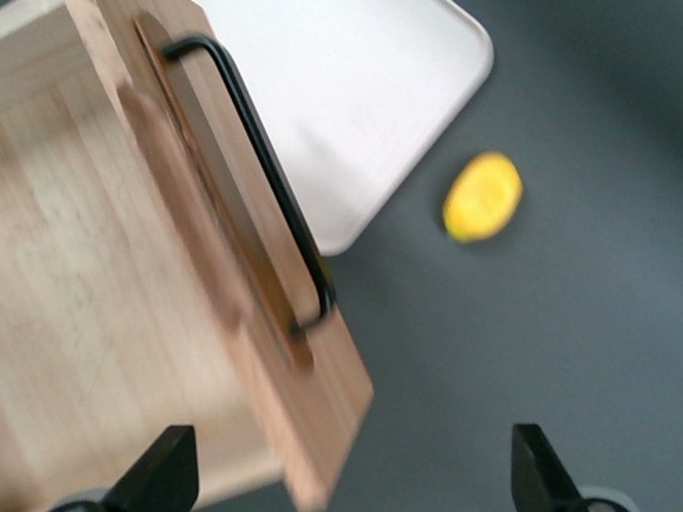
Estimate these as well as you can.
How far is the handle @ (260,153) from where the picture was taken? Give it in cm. 24 centimetres
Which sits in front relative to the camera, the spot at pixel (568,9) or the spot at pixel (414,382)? The spot at pixel (568,9)
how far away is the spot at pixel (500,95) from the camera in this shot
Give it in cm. 49 centimetres
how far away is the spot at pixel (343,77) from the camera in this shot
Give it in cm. 52 centimetres
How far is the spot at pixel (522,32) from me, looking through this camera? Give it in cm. 47 centimetres
